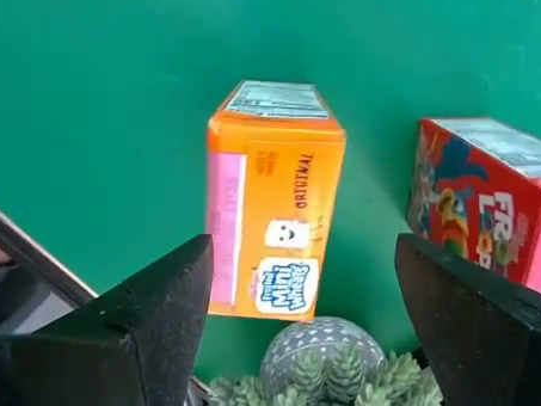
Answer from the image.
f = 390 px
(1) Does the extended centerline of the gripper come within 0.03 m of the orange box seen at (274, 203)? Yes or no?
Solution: yes
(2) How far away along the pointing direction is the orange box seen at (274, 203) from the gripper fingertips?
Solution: Along the gripper's pointing direction, the orange box seen at (274, 203) lies ahead of the fingertips by 2.2 cm.
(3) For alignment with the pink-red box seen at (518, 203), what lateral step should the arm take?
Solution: Centering the tool tip on the pink-red box seen at (518, 203) calls for a sideways translation of 7.7 cm right.
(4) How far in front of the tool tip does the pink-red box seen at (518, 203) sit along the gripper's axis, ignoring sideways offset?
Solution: The remaining forward travel before the fingers are even with the pink-red box seen at (518, 203) is 3.5 cm.
